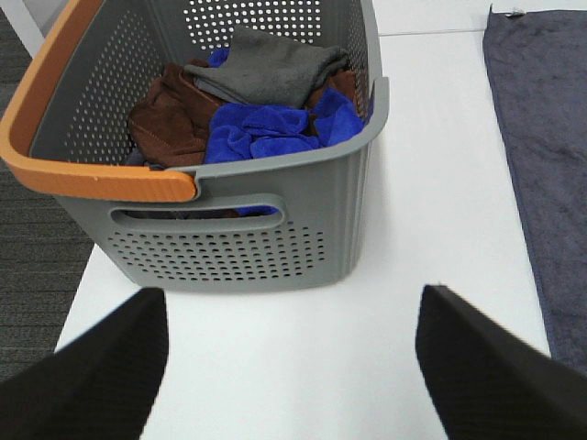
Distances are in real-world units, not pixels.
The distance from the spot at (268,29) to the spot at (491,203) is 34.6 centimetres.
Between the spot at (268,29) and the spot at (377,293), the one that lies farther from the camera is the spot at (268,29).
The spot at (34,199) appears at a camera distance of 151.5 centimetres.
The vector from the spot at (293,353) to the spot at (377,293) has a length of 9.2 centimetres.
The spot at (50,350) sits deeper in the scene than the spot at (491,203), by 70.2 centimetres.
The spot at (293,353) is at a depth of 38.6 centimetres.
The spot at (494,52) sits 61.8 centimetres from the camera.
